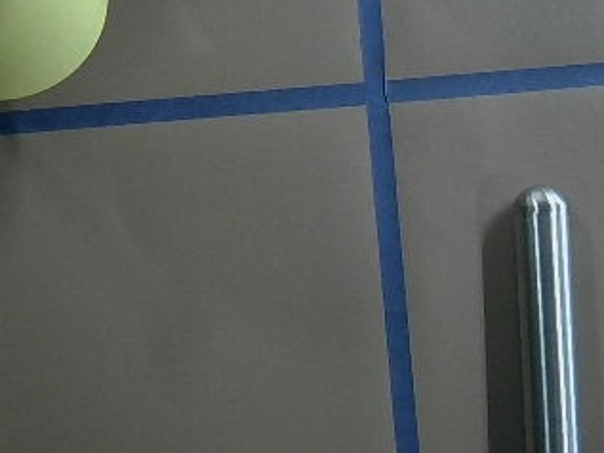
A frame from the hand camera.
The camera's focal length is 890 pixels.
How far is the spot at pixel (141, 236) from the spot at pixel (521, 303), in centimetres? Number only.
16.1
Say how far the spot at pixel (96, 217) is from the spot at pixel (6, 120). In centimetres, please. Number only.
5.5
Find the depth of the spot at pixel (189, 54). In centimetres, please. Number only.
37.9
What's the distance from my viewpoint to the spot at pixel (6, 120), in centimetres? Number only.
38.1
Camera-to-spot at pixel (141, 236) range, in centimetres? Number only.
38.0
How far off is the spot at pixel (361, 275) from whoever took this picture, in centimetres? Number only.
37.6
